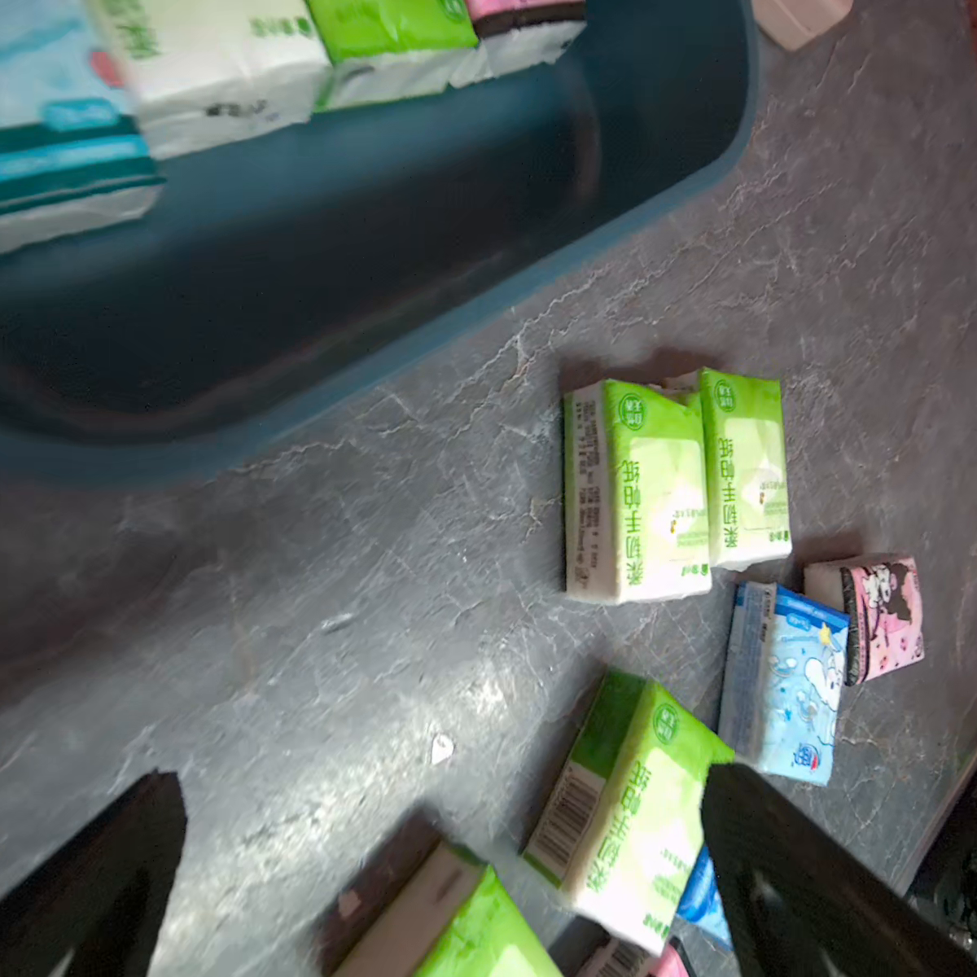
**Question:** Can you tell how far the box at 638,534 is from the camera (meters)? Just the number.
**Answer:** 0.188

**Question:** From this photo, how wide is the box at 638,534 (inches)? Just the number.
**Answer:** 2.1

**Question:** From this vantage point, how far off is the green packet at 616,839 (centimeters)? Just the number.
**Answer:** 17.9

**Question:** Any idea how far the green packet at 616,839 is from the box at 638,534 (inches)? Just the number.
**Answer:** 3.7

